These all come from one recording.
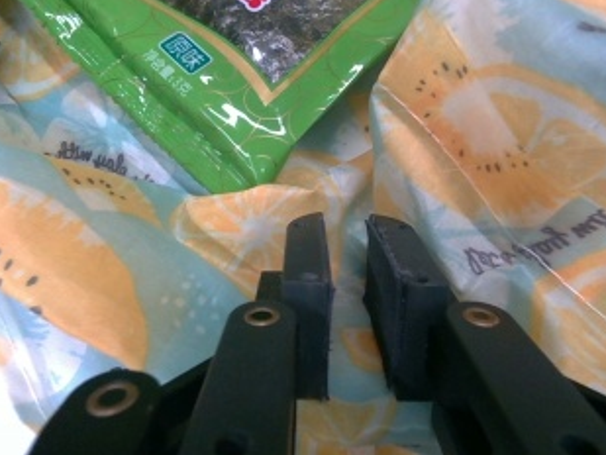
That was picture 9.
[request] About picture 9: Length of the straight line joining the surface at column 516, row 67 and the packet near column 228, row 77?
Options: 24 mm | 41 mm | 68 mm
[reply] 68 mm
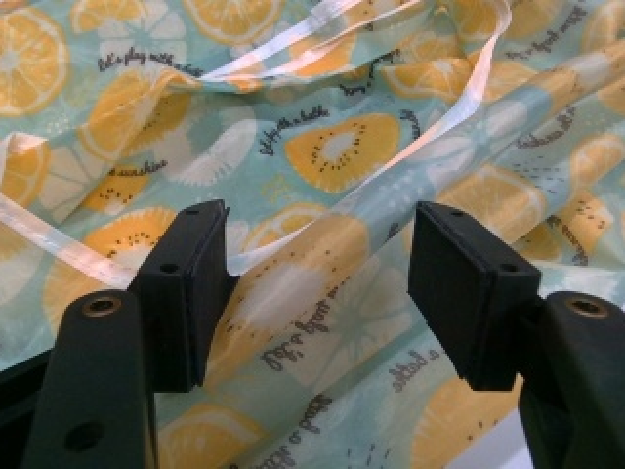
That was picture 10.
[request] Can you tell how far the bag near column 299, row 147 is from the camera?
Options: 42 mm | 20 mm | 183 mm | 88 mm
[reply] 183 mm
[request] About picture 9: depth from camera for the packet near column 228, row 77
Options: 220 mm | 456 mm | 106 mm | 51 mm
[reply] 106 mm
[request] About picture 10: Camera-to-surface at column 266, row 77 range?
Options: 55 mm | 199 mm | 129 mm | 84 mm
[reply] 199 mm
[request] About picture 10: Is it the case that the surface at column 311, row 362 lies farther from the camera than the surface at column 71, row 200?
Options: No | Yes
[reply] No
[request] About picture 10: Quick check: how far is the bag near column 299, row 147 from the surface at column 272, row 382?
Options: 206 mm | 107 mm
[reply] 107 mm
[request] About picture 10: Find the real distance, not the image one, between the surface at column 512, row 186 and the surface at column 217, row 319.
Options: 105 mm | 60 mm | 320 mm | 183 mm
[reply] 105 mm
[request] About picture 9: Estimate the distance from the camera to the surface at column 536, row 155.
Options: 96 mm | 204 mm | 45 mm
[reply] 96 mm
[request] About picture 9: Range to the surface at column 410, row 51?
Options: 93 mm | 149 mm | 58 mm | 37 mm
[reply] 93 mm
